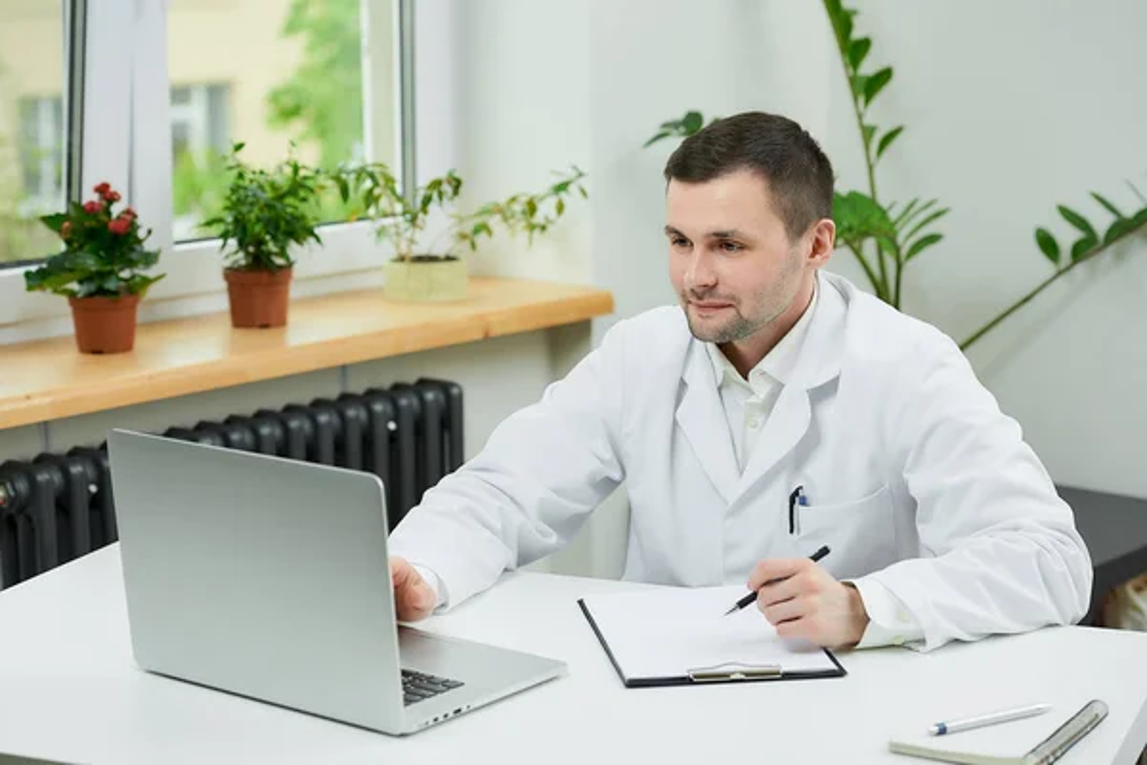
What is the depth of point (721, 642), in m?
1.687
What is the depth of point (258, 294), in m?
2.814
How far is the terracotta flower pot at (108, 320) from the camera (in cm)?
259.0
